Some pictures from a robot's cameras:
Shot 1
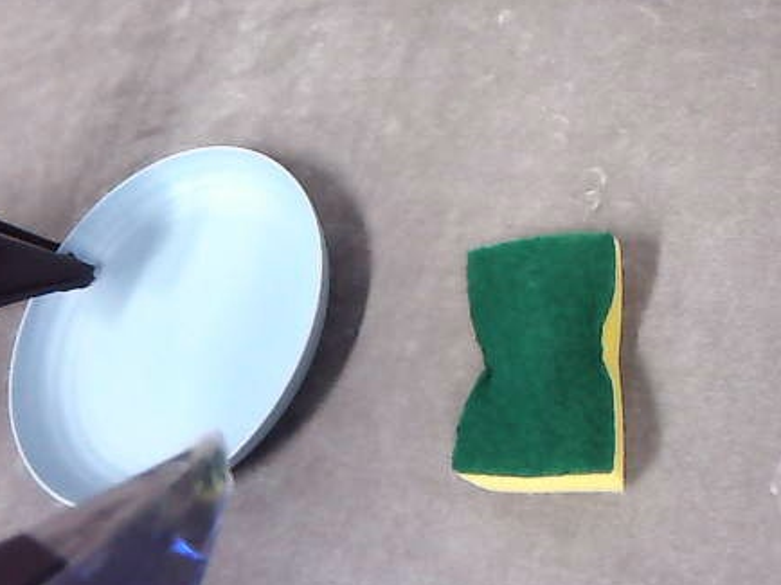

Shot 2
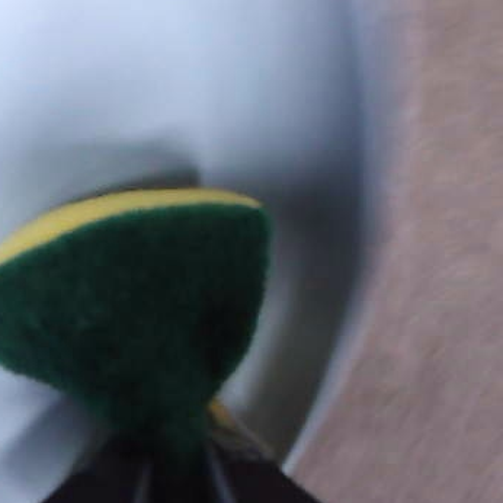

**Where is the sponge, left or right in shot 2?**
left

